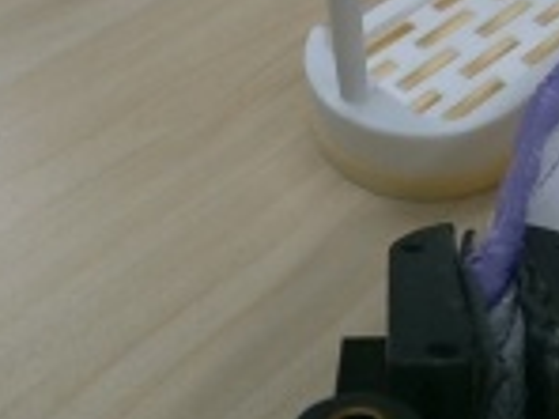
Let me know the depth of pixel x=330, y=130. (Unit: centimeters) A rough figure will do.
21 cm.

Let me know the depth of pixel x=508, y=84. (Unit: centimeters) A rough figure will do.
20 cm.

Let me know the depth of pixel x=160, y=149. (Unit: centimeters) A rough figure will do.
24 cm.

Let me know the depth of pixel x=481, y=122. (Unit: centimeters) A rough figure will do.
19 cm.

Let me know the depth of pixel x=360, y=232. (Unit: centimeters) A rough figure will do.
21 cm.

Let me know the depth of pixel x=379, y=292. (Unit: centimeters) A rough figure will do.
20 cm.

